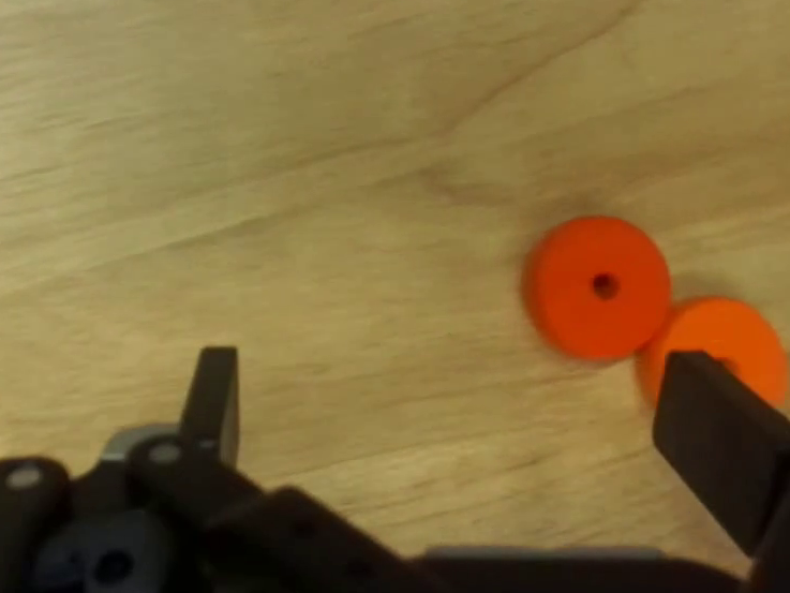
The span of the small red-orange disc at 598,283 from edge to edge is 3.7 centimeters.
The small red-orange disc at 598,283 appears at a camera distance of 20.5 centimeters.
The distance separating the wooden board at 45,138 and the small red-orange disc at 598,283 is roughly 14.6 centimeters.
